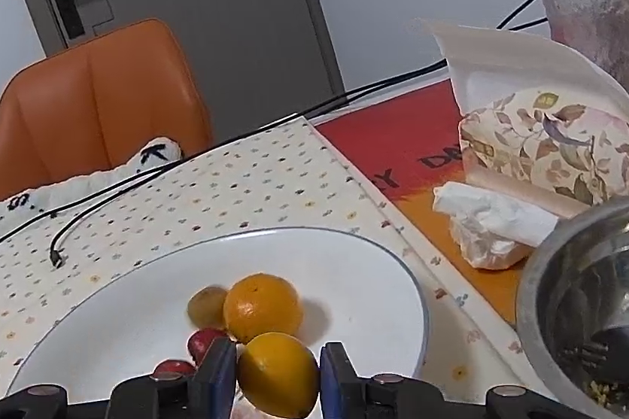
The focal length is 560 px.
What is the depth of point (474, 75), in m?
0.335
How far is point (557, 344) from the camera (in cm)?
19.3
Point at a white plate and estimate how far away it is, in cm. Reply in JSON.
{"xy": [363, 278], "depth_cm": 27.3}
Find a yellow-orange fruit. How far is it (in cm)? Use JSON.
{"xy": [277, 374], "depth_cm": 12.6}
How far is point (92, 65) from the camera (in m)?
0.971
